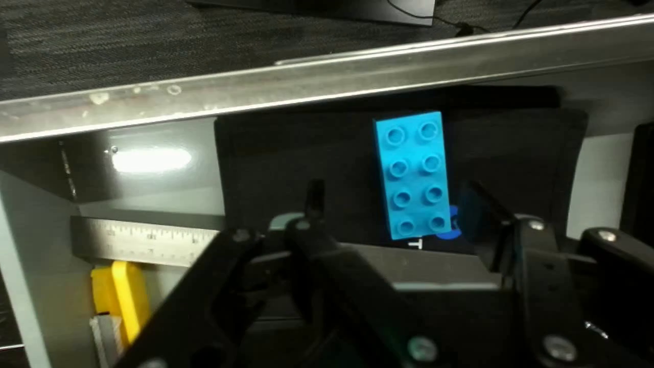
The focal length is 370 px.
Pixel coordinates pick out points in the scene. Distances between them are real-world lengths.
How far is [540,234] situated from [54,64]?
1383 millimetres

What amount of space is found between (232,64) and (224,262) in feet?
3.66

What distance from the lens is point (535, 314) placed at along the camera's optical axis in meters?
0.07

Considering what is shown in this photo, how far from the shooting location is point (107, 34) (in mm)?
1106

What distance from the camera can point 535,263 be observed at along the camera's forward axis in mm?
95

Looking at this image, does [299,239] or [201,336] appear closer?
[201,336]

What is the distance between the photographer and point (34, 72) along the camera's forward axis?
44.05 inches

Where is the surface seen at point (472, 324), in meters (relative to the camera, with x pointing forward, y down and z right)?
(0.083, 0.031, 0.032)

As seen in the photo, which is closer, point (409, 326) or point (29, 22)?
point (409, 326)

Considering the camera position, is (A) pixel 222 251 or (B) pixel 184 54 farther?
(B) pixel 184 54

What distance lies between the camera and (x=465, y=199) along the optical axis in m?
0.16

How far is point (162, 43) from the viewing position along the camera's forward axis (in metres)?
1.11

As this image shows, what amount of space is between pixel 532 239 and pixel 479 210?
34 mm

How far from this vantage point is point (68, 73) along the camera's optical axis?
1.12 m

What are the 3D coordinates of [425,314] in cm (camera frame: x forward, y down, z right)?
(8.0, 2.8, 2.1)

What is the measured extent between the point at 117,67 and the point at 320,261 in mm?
1254

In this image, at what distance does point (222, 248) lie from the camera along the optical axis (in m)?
0.11

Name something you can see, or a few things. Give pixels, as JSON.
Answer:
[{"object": "drawer", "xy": [327, 78]}]
